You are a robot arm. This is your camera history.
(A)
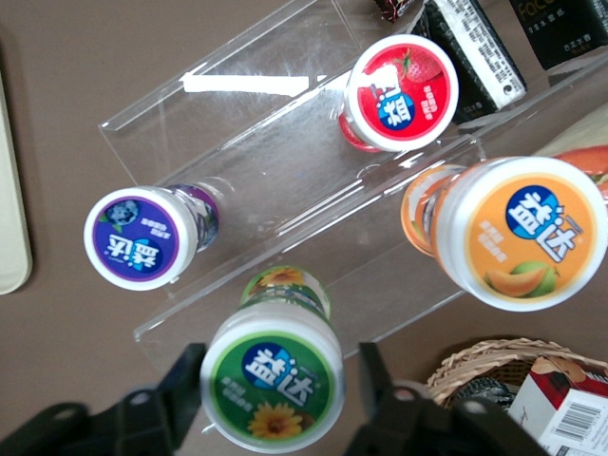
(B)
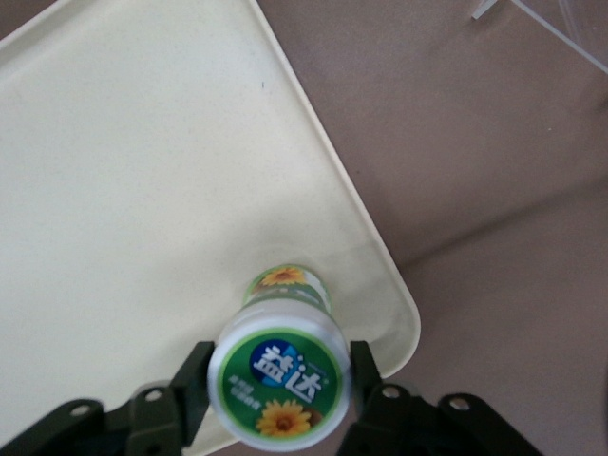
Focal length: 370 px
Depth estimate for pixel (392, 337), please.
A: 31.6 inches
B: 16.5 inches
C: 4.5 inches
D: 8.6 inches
D
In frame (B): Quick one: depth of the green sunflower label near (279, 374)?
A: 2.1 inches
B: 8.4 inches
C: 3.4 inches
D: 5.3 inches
D
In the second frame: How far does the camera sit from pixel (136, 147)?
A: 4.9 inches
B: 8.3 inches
B
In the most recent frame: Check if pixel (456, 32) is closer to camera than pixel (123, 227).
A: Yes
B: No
A
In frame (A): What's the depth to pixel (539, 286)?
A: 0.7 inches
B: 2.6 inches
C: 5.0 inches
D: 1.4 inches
C
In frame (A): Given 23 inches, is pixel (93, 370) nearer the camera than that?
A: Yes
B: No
A
